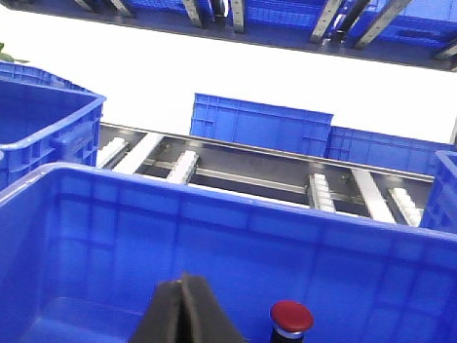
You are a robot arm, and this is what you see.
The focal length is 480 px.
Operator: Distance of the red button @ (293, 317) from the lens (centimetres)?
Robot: 42.2 centimetres
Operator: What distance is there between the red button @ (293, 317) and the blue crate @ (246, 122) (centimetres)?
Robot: 77.3 centimetres
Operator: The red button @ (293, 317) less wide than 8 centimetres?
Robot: Yes
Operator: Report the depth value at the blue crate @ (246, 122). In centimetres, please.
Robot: 114.5 centimetres
